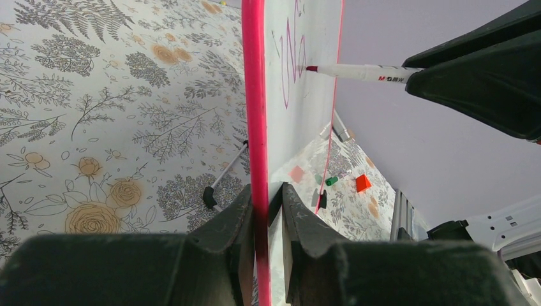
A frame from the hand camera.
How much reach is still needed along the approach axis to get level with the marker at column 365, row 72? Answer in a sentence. Counting only the direction the gripper points, the marker at column 365, row 72 is ahead of the jaw tips by 6.5 cm.
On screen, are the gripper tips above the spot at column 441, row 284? Yes.
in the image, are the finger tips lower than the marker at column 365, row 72 Yes.
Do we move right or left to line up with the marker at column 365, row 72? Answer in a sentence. Aligning the TCP with the marker at column 365, row 72 requires a shift to the right.
